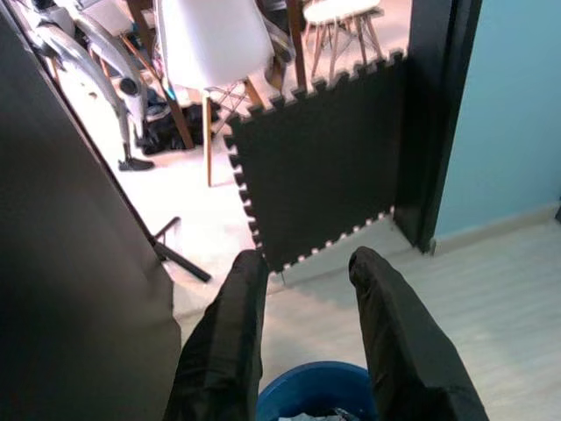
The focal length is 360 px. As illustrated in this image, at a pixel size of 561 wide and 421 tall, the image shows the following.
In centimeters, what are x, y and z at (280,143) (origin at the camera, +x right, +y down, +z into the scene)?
(-0.3, -15.1, 80.9)

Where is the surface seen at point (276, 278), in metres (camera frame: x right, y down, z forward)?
(-0.018, 0.208, 1.093)

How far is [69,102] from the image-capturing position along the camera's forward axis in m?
0.77

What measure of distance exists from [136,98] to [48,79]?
93.9cm

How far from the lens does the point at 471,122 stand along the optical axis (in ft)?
2.55

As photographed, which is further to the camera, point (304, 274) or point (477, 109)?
point (304, 274)

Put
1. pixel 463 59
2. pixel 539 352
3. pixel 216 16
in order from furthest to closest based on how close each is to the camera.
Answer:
pixel 216 16
pixel 539 352
pixel 463 59

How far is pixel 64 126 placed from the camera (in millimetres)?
697

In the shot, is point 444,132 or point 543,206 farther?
point 543,206

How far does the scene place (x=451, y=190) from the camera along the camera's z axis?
0.90m

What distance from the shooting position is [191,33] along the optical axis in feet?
3.35

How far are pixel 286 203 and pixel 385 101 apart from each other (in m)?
0.35

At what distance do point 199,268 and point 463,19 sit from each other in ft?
3.05

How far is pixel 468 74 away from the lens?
27.42 inches

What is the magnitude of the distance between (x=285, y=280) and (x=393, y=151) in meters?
0.49

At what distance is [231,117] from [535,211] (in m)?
0.93

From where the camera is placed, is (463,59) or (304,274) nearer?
(463,59)

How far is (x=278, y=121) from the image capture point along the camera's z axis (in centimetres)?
77.2

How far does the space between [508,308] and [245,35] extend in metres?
1.05

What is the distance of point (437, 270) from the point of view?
3.340ft

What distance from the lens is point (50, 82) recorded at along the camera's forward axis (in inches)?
27.49

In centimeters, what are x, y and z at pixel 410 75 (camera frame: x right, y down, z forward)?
(30.2, -31.7, 83.8)

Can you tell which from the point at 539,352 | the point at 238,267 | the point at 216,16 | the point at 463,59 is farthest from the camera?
the point at 216,16
